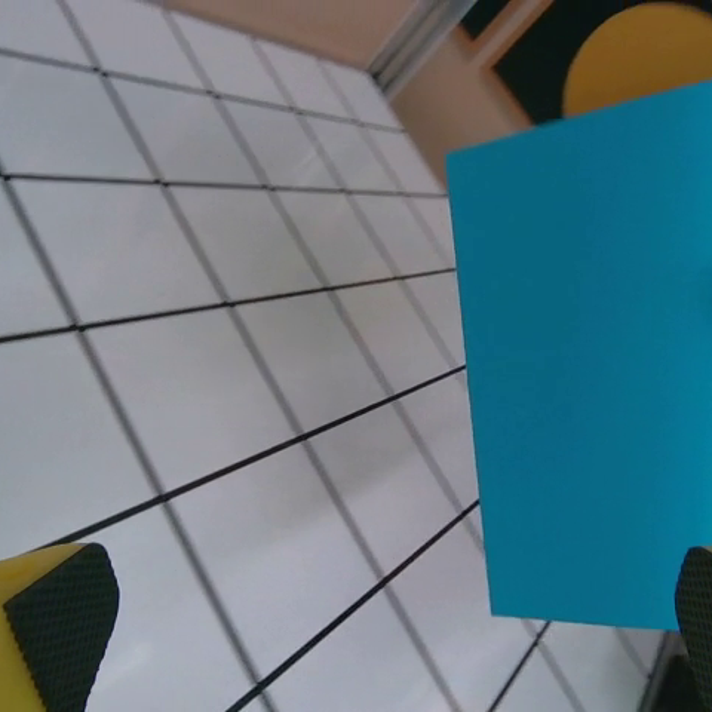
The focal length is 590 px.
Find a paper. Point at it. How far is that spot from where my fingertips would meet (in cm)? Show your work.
Where the fingertips would meet: pixel (396, 573), depth ≈ 9.4 cm
Paper: pixel (628, 356), depth ≈ 20.9 cm
Forward = object depth - fingertip depth = 20.9 - 9.4 = 11.5 cm
Right of the fingertips ≈ 8.5 cm
Down from the fingertips ≈ -3.5 cm
Distance = sqrt(forward^2 + right^2 + down^2) = sqrt(11.5^2 + 8.5^2 + (-3.5)^2) = 14.7 cm
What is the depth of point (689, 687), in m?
0.498
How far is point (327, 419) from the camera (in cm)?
39.0
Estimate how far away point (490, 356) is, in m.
0.237
